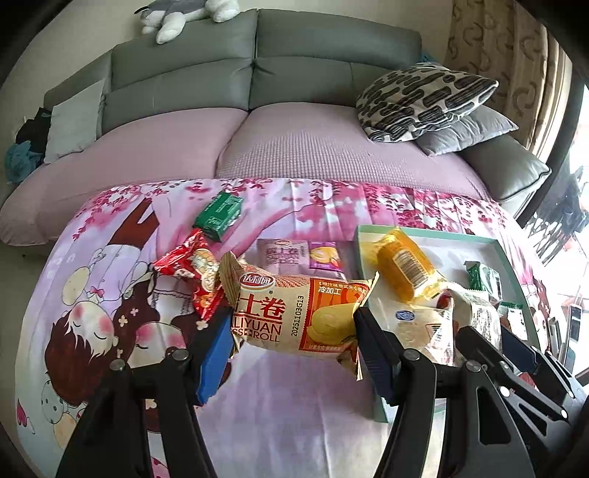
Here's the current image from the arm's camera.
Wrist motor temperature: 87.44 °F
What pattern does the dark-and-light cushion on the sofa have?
Rows of dark, rounded shapes
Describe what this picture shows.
A black gripper holds a packaged snack over a table with a pink illustrated tablecloth and other wrapped snacks, with a sofa behind it.
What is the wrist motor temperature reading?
The wrist motor temperature reads 87.44 °F.
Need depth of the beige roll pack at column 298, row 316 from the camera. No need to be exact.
11 centimeters
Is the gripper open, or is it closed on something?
Closed on a snack pack
